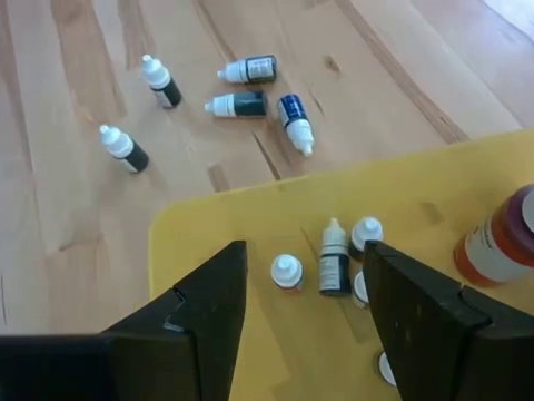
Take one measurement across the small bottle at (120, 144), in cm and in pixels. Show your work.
Real span ≈ 4.6 cm
Endpoints: (101, 125), (144, 169)
Span in pixels = √((144 - 101)² + (169 - 125)²) = 62 px
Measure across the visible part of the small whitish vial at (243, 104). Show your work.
Real span ≈ 4.8 cm
Endpoints: (205, 104), (266, 104)
Span in pixels = 266 - 205 = 61 px
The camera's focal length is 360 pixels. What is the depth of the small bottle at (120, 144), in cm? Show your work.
Distance = focal length × real span / span in pixels = 360 × 4.6 / 62 = 26.7 cm
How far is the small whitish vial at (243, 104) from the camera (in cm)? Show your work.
Distance = focal length × real span / span in pixels = 360 × 4.8 / 61 = 28.3 cm
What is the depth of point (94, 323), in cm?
23.8
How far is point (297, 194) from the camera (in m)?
0.256
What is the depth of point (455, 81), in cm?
27.9
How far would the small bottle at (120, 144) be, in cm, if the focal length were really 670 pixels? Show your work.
Distance = focal length × real span / span in pixels = 670 × 4.6 / 62 = 49.7 cm
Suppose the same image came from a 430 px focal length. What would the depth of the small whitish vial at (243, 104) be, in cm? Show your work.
Distance = focal length × real span / span in pixels = 430 × 4.8 / 61 = 33.8 cm
